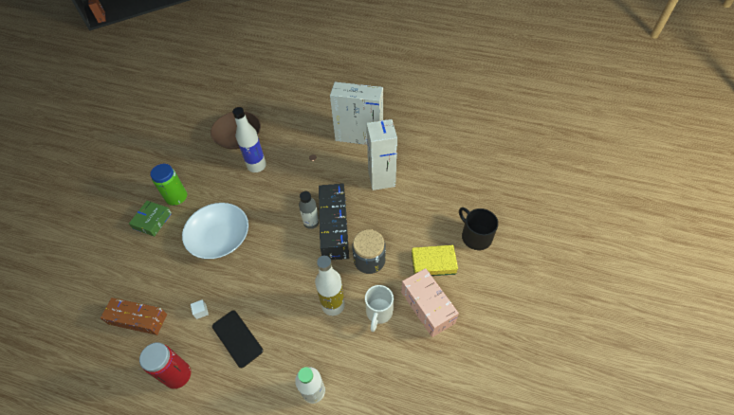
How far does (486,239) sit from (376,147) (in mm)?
375

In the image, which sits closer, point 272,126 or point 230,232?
point 230,232

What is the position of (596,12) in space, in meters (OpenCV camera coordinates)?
(0.897, -0.764, 1.874)

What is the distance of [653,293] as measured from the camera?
120.6 centimetres

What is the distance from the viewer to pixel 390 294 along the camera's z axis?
114.9 centimetres

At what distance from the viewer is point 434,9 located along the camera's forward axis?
75.46 inches

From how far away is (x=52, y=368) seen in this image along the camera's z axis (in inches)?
44.73

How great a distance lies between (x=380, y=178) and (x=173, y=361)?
0.711 m

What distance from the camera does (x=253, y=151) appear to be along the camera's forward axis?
54.64 inches

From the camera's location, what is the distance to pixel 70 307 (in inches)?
48.20

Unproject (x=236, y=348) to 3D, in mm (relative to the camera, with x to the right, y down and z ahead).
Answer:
(-315, 340, 1144)

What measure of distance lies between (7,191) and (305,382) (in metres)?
1.162

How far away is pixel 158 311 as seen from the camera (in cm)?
116.5

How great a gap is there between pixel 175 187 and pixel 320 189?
0.412 m

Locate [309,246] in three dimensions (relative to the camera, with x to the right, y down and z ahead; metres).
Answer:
(-0.159, 0.108, 1.308)

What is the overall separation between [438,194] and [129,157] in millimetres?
984

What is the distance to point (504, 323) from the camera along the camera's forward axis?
1.171 meters

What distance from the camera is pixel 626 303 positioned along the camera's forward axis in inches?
46.93

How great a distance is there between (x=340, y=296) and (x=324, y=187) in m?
0.341
